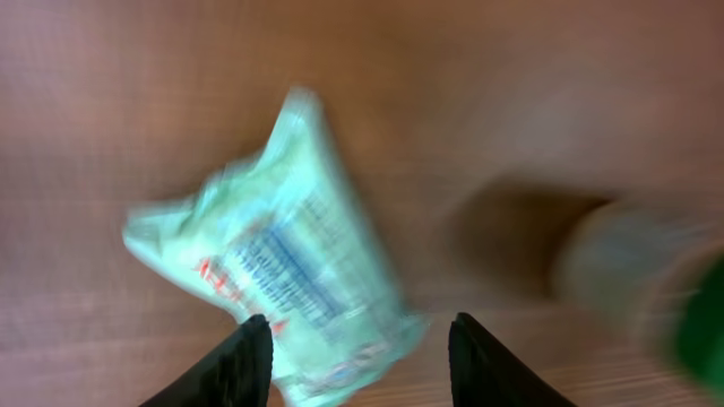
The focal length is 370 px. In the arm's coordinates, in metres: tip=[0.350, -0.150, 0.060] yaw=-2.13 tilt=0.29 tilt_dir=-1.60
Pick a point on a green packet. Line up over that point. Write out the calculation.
Green packet: at (265, 244)
Where the gripper would land: (318, 229)
Gap right in the picture: about -0.024 m
Gap up in the picture: about 0.004 m
Picture right, in the arm's axes = (cos(yaw), sin(yaw)) = (cos(-2.13), sin(-2.13)) = (-0.531, -0.848)
Picture up, in the arm's axes = (-sin(yaw), cos(yaw)) = (0.848, -0.531)
Move = gap right * picture right + gap up * picture up = -0.024 * (-0.531, -0.848) + 0.004 * (0.848, -0.531) = (0.016, 0.018) m
Goal = tip + move = (0.350, -0.150) + (0.016, 0.018) = (0.366, -0.132) m
Distance to move = sqrt(0.016^2 + 0.018^2) = 0.024 m
Lined up already (within 0.02 m)? 0.024 >= 0.02, so no
